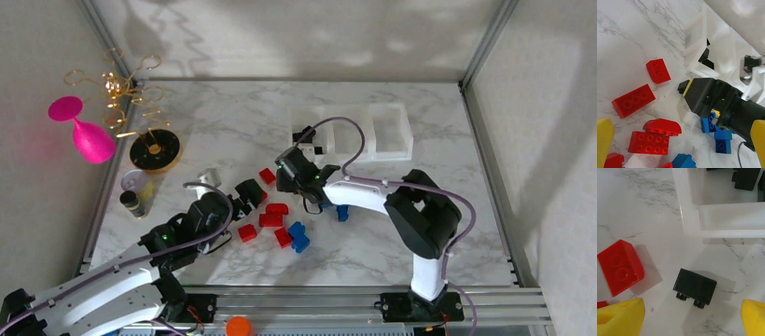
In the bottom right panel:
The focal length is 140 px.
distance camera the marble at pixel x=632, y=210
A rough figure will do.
7 inches.

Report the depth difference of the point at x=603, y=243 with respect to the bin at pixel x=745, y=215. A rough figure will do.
3 inches.

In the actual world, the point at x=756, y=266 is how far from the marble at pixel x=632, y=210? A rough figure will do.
6 inches.

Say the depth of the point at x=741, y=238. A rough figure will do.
5 inches.

